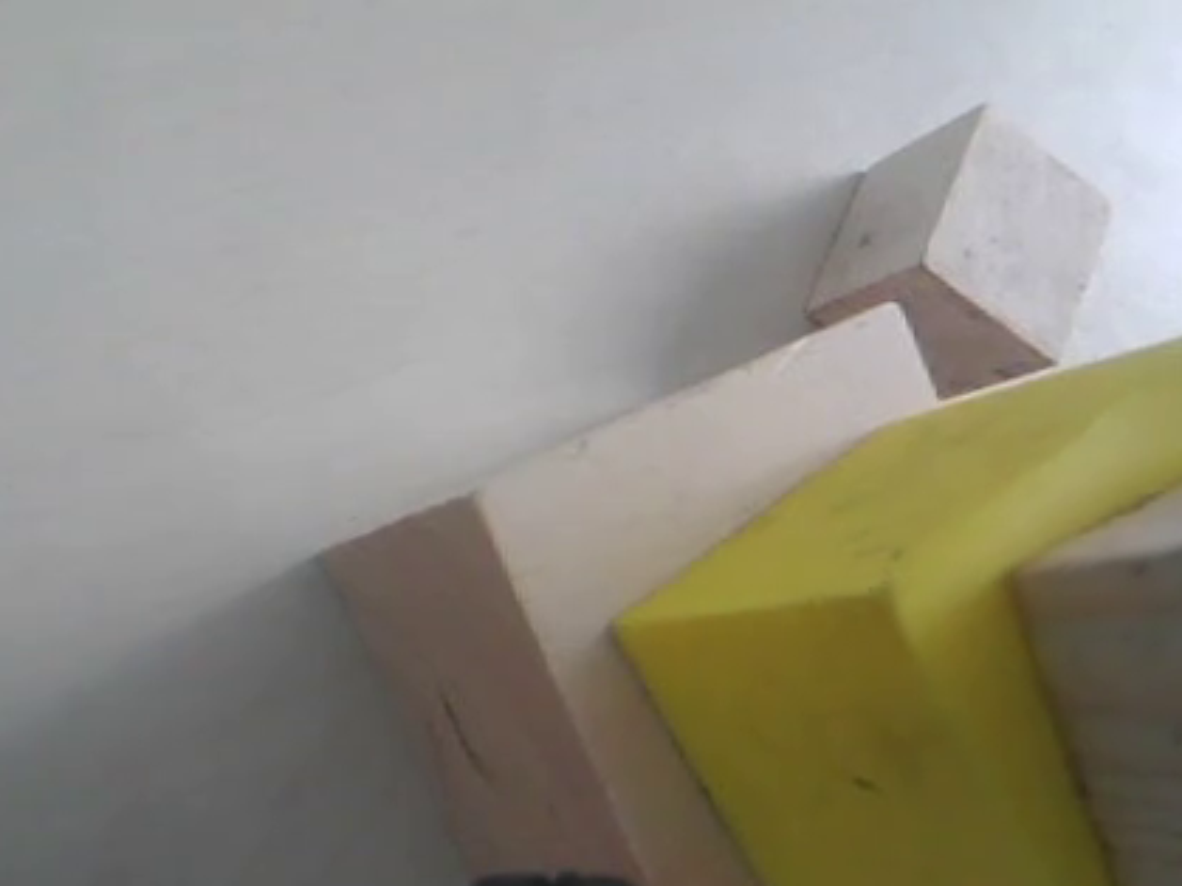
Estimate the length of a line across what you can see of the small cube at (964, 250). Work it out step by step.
True span ≈ 5.5 cm
Edge pixels: (855, 190), (1074, 312)
Span in pixels = √((1074 - 855)² + (312 - 190)²) = 251 px
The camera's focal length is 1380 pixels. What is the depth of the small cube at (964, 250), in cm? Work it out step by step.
Depth = focal length × true span / span in pixels = 1380 × 5.5 / 251 = 30.2 cm
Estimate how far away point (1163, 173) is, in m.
0.353
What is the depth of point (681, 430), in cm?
19.9
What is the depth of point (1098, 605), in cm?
12.7
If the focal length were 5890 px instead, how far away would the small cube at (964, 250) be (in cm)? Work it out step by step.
Depth = focal length × true span / span in pixels = 5890 × 5.5 / 251 = 129.1 cm
